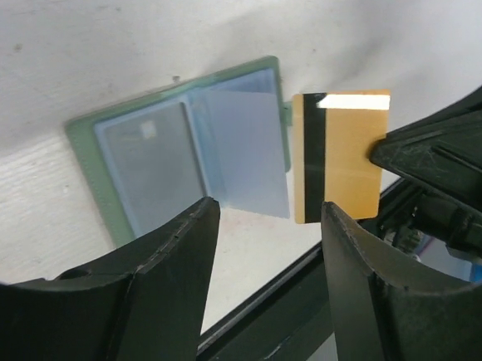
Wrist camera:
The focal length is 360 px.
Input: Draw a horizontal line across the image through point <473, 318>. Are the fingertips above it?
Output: yes
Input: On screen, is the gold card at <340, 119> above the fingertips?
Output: yes
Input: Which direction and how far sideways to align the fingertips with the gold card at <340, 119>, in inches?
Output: right 1.5 in
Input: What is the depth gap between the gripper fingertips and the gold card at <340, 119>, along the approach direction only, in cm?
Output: 6.7 cm
